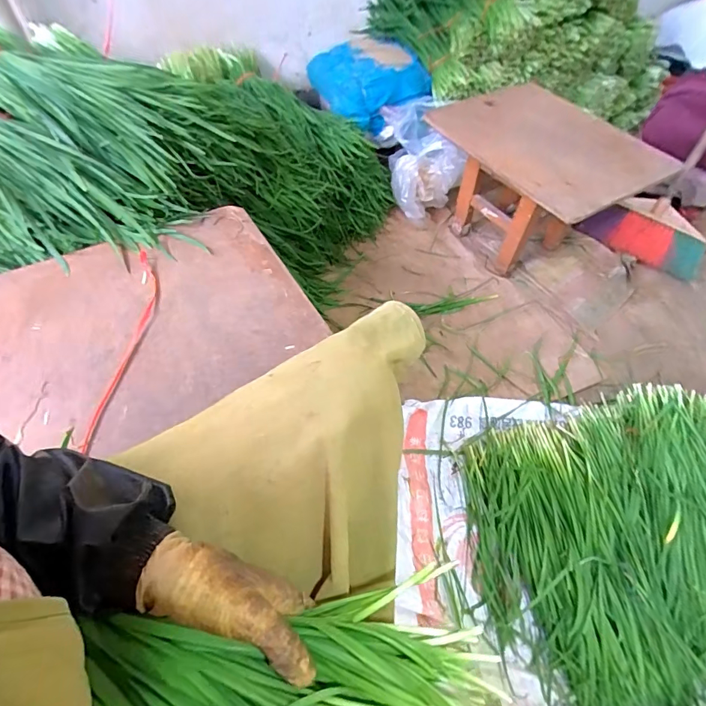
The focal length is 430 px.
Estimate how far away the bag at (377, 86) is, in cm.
119.4
